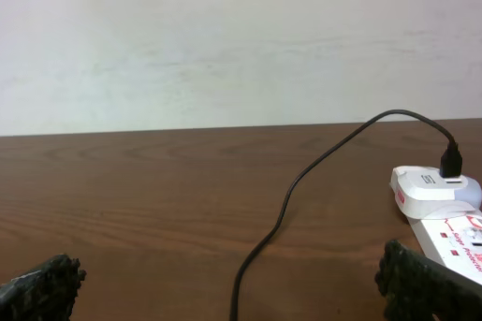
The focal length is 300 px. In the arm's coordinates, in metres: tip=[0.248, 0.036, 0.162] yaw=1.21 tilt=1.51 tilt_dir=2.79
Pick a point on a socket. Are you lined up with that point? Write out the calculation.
Socket: pixel (466, 233)
Where the gripper would land, going straight down: below the image
Offset right in the image ≈ 0.210 m
Offset up in the image ≈ 0.153 m
Image right, in the arm's axes = (cos(yaw), sin(yaw)) = (cos(1.21), sin(1.21)) = (0.353, 0.936)
Image up, in the arm's axes = (-sin(yaw), cos(yaw)) = (-0.936, 0.353)
Move = offset right · image right + offset up · image up = 0.210 · (0.353, 0.936) + 0.153 · (-0.936, 0.353) = (-0.069, 0.251) m
Goal = tip + move = (0.248, 0.036) + (-0.069, 0.251) = (0.179, 0.287) m
Length of the move = √((-0.069)² + 0.251²) = 0.260 m
Lined up (within 0.02 m)? 0.260 ≥ 0.02, so no
